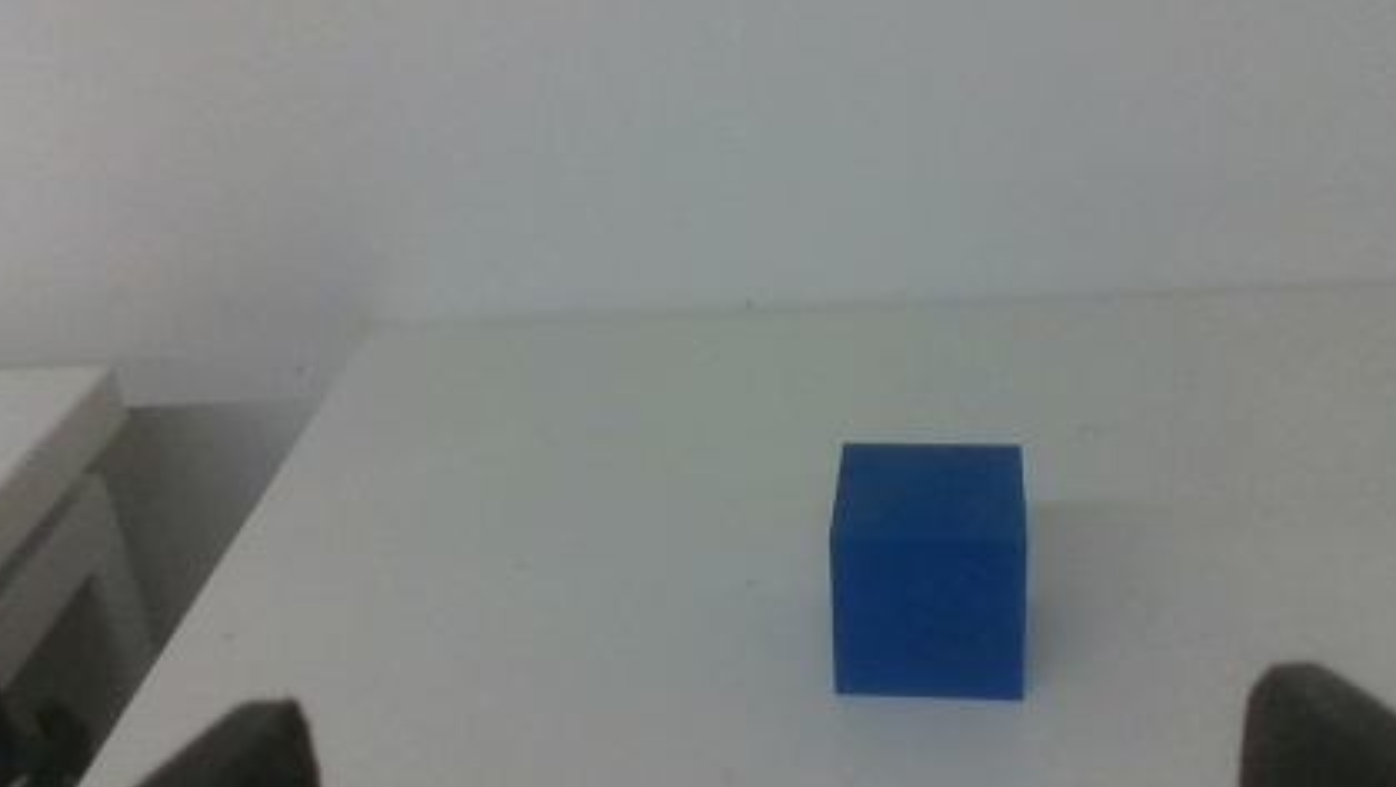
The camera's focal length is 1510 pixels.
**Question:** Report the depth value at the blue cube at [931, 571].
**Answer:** about 390 millimeters

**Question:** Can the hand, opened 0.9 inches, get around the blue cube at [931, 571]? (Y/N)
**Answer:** N

